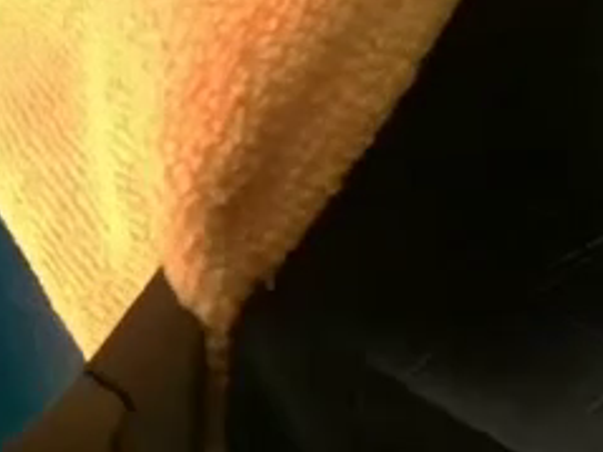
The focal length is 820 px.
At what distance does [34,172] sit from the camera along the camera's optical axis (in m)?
0.145

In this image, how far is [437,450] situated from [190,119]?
0.048m

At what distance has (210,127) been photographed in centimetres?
9.4

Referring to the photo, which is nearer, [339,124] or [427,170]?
[339,124]

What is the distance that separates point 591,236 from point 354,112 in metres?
0.035

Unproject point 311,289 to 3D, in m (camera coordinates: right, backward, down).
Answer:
(0.001, -0.146, 0.011)

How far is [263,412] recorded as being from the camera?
8.0 centimetres

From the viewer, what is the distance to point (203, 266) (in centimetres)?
9.5

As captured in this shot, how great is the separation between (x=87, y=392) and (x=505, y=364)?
68 millimetres

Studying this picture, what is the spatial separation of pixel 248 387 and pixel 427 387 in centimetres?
5.3

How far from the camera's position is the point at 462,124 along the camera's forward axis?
0.119 m

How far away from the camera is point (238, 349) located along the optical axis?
0.283 ft

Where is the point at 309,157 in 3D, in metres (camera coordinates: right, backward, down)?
(0.000, -0.097, -0.008)

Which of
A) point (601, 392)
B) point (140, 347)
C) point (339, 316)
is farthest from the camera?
point (339, 316)

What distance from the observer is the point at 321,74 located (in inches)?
3.68

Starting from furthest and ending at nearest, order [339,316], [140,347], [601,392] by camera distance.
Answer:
[339,316] > [601,392] > [140,347]

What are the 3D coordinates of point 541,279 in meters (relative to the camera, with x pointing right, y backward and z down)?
(0.030, -0.115, 0.007)

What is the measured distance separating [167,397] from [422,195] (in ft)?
0.215

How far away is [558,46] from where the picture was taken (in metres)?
0.108

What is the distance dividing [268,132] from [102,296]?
51 mm

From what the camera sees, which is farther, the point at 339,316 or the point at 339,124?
the point at 339,316

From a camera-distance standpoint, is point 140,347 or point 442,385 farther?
point 442,385

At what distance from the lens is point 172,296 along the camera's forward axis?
93 mm
